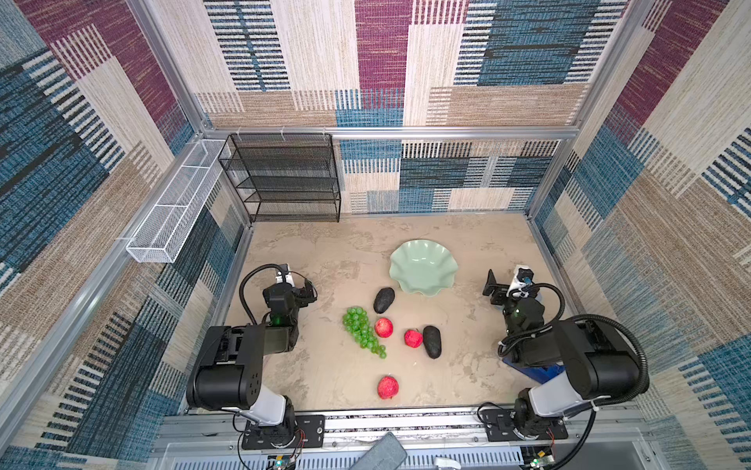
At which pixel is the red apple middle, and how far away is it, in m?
(383, 327), 0.877 m
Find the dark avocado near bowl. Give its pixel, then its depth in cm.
(384, 298), 93.3 cm
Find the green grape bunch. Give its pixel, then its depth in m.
(355, 320), 0.888 m
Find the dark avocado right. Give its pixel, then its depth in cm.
(432, 341), 85.8 cm
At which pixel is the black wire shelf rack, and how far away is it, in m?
(281, 178), 1.128 m
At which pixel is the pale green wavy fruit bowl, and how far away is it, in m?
(422, 267), 1.037 m
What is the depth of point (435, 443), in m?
0.734
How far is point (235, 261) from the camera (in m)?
1.157
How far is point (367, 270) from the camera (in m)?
1.066
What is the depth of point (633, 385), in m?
0.450
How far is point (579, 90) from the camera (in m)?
0.892
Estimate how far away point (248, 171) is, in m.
1.070
